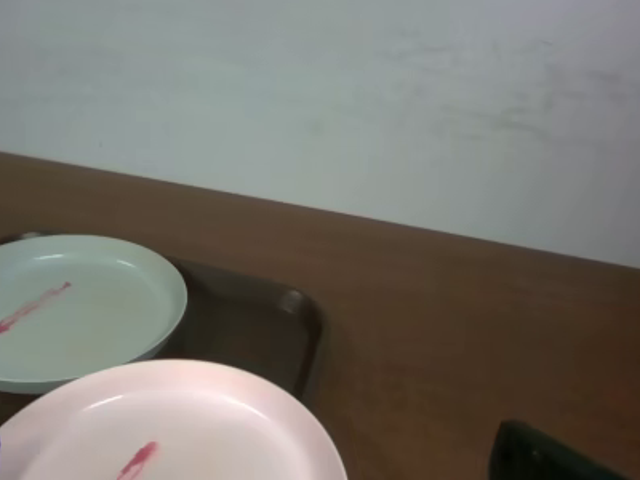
shallower of point x=96, y=45 and point x=557, y=402: point x=557, y=402
point x=332, y=234 depth from viewpoint (millimetres): 583
closer to camera (point x=245, y=52 vs point x=12, y=343): point x=12, y=343
farther from lens, point x=28, y=293 or point x=456, y=476: point x=28, y=293
